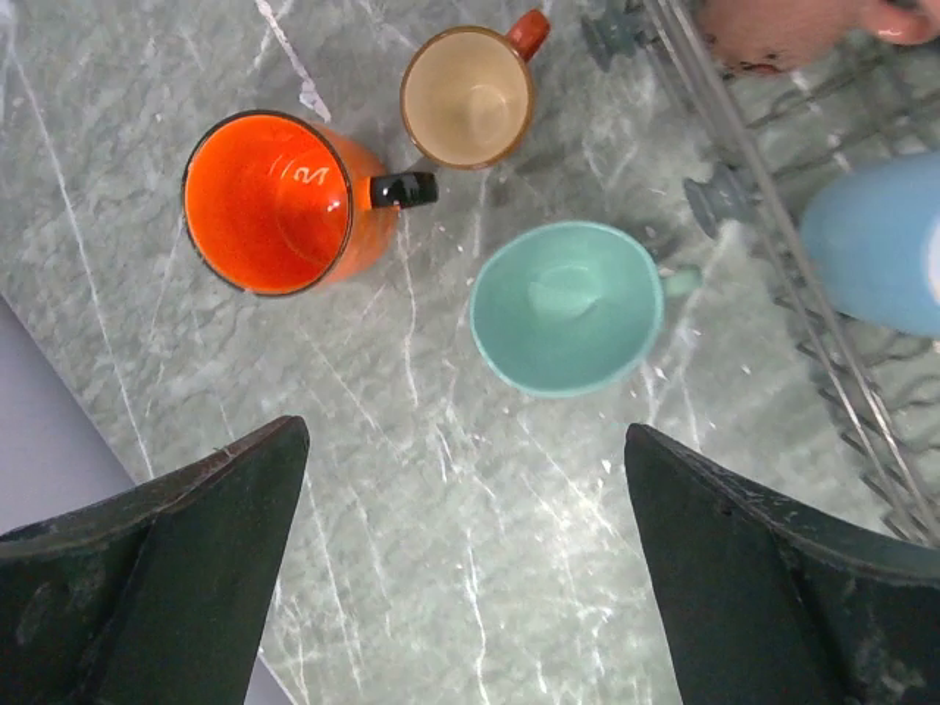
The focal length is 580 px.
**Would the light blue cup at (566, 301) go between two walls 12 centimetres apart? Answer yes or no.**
yes

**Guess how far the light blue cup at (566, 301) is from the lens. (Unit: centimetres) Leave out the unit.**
34.3

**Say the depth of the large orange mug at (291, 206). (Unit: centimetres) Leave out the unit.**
35.3

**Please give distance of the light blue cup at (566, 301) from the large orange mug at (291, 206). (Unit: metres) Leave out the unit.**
0.177

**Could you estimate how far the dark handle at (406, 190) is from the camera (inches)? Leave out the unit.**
10.7

